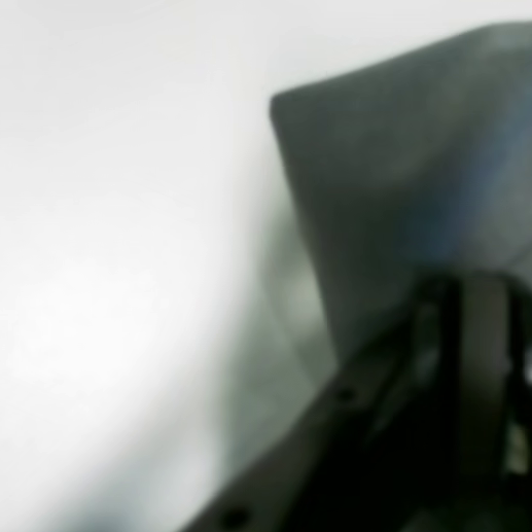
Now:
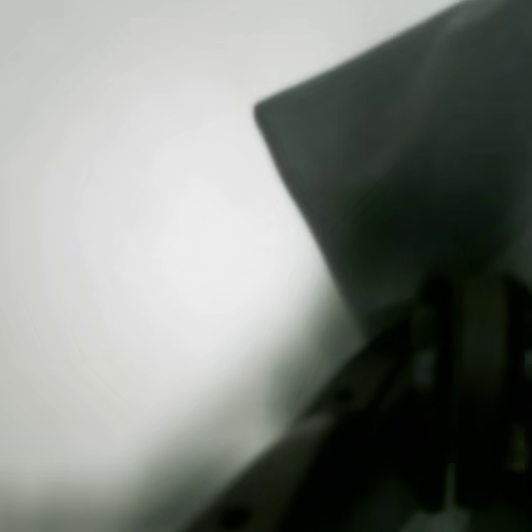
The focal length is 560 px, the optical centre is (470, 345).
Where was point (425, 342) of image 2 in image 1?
on the gripper
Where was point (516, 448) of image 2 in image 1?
moved
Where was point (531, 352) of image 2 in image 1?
on the gripper
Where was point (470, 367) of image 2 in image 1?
moved
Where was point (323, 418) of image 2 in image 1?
on the gripper
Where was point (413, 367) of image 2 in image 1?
on the gripper
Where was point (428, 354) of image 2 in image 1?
on the gripper
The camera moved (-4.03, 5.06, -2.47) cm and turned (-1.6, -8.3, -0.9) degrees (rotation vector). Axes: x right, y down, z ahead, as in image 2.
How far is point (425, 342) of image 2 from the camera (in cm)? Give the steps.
Match in image 1: it moves with the camera, so can't triangulate
Estimated depth ≈ 9.8 cm
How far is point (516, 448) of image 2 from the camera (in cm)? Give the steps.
Match in image 1: it moved, so can't triangulate
Estimated depth ≈ 10.1 cm
